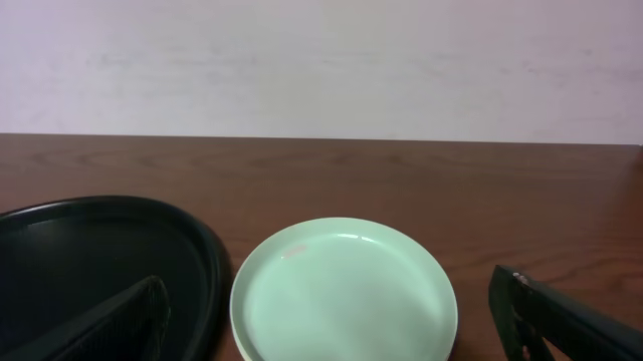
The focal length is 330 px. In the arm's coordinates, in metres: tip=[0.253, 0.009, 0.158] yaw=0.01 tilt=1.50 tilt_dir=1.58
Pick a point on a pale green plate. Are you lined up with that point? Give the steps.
Pale green plate: at (342, 291)
Where the gripper would land, going straight down: below the picture
Error right in the picture: about 0.019 m
Error up in the picture: about 0.145 m
Picture right, in the arm's axes = (cos(yaw), sin(yaw)) = (cos(0.01), sin(0.01)) = (1.000, 0.010)
Picture up, in the arm's axes = (-sin(yaw), cos(yaw)) = (-0.010, 1.000)
Move = error right * picture right + error up * picture up = 0.019 * (1.000, 0.010) + 0.145 * (-0.010, 1.000) = (0.018, 0.145) m
New position = tip + move = (0.253, 0.009) + (0.018, 0.145) = (0.271, 0.154) m
Distance to move = sqrt(0.018^2 + 0.145^2) = 0.146 m
Lined up (within 0.02 m)? 0.146 >= 0.02, so no
